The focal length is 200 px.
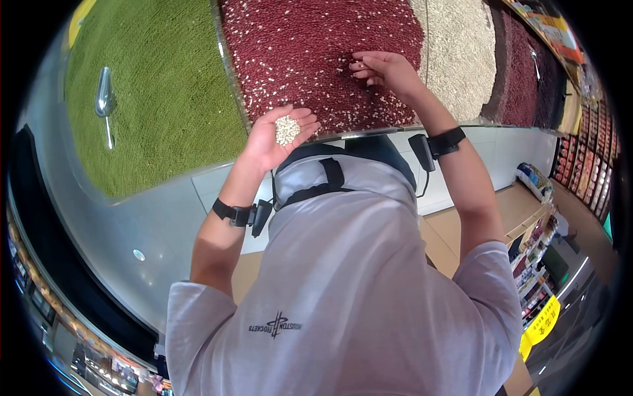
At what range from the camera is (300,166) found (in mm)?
464

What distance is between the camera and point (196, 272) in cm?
30.7

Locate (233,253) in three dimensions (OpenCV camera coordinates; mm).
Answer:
(-155, 89, 351)

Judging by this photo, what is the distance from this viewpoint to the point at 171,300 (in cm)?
21.0

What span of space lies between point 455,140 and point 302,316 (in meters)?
0.344

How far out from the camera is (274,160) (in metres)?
0.353

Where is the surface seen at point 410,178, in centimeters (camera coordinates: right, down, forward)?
(25.5, -7.5, 50.9)

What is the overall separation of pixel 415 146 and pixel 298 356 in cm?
36.4

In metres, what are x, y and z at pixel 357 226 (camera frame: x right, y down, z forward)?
(0.056, 0.030, 0.279)

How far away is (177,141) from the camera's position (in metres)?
0.387

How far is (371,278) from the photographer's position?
8.98 inches

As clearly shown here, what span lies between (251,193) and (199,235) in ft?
0.419

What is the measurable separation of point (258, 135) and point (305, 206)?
144mm

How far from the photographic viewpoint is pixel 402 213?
0.341 meters

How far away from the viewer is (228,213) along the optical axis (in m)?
0.319

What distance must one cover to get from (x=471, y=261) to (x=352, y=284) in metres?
0.182

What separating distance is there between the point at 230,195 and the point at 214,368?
0.273 m

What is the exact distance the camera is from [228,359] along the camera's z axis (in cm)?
15.4
